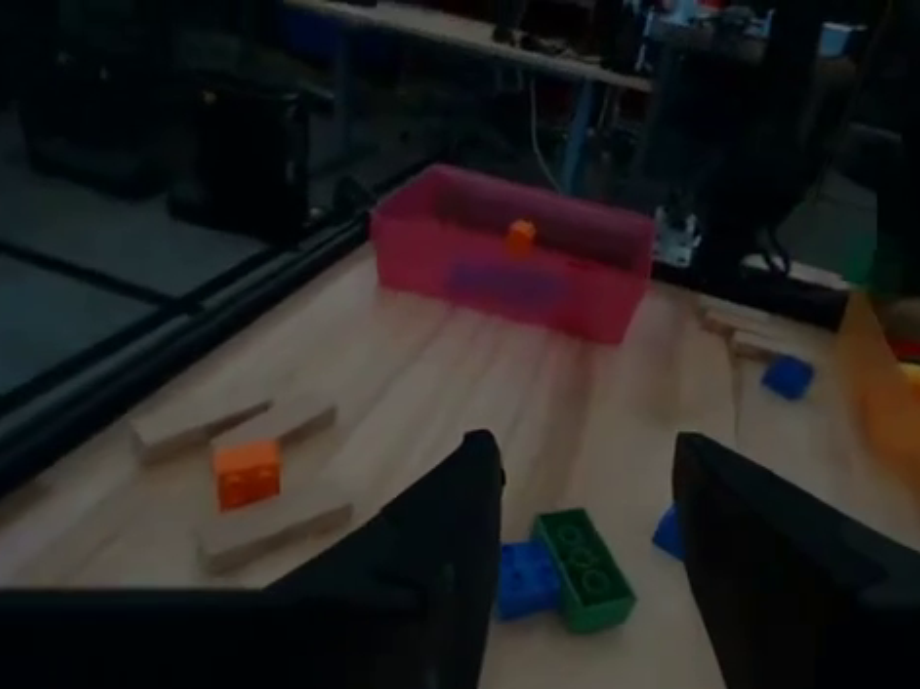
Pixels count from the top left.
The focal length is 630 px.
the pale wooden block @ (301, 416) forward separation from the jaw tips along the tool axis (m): 0.265
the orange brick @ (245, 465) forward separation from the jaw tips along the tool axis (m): 0.198
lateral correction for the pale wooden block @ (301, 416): left
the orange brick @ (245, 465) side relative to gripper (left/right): left
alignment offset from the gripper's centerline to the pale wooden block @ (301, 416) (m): left by 0.160; down by 0.116
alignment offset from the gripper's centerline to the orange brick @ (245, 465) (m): left by 0.167; down by 0.113
